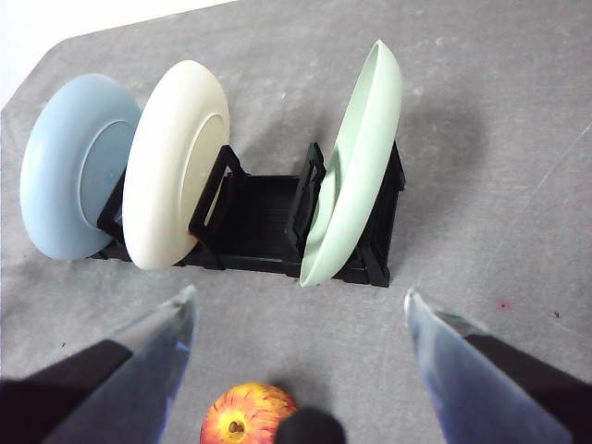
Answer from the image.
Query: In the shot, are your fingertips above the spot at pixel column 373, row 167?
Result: no
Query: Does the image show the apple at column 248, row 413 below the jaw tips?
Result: yes
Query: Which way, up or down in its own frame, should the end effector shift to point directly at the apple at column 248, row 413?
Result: down
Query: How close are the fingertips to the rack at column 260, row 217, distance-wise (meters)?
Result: 0.333
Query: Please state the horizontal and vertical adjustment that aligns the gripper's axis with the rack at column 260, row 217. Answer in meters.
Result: left by 0.047 and down by 0.092
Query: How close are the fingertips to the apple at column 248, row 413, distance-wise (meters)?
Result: 0.195
